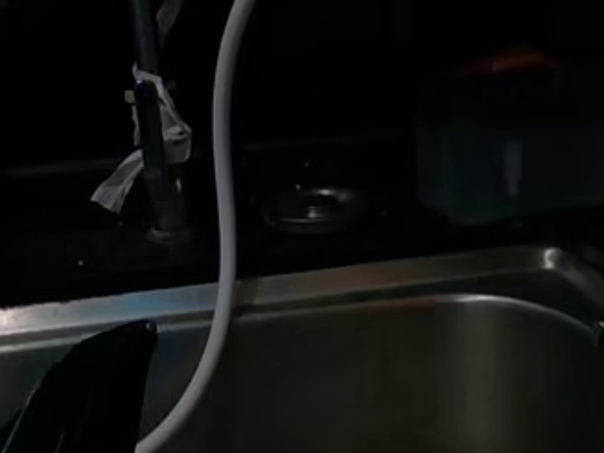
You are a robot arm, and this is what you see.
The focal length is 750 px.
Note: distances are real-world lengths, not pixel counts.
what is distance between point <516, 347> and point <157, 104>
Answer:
26.7 cm
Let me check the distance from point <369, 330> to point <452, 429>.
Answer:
9.3 cm
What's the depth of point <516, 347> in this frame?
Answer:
47.0 cm
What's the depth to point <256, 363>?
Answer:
48.3 cm
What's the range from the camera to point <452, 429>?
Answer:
50.3 cm
